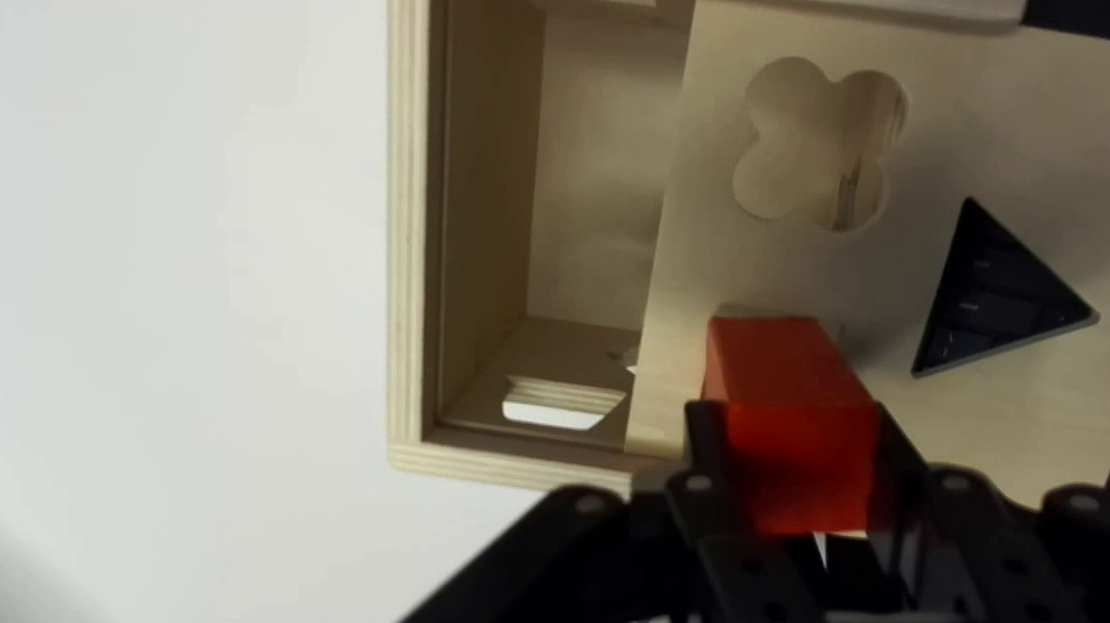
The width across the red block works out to 31 millimetres.
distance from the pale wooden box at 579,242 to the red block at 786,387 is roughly 183 millimetres
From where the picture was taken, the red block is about 154 millimetres away.
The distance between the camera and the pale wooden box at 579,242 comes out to 318 millimetres.
